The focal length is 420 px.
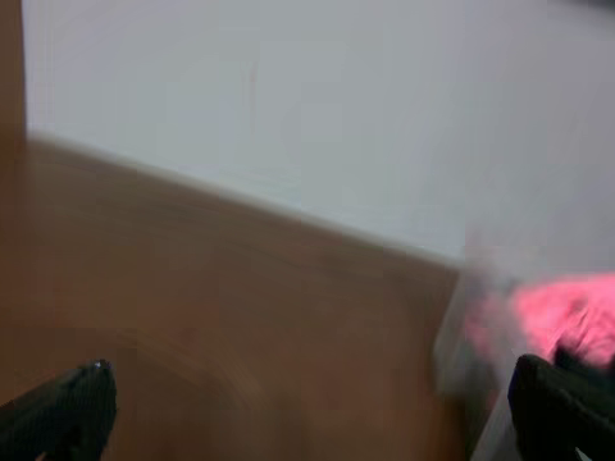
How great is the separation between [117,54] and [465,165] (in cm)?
53.7

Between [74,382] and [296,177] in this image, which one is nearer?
[74,382]

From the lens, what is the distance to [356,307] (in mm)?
456

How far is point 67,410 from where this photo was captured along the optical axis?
0.263 feet

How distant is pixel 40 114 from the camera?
67.2 cm

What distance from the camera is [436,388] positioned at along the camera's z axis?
0.375 meters

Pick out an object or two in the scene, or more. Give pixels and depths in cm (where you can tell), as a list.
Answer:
- pink garment (596, 314): 31.7 cm
- container wall (461, 334)
- pale wall (340, 117): 59.4 cm

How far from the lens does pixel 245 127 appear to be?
2.042 feet

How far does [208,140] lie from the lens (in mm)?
640

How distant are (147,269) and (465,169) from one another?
440 mm

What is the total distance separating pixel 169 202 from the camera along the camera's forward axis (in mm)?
563

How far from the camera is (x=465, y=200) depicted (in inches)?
23.91

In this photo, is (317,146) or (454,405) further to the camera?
(317,146)

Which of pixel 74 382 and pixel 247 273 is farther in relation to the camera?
pixel 247 273

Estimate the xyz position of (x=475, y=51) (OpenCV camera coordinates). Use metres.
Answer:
(0.216, -0.229, 0.534)

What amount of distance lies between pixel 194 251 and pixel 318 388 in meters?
0.219

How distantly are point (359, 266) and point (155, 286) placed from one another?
10.08 inches

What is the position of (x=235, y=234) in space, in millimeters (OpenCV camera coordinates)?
(-92, 6, 529)
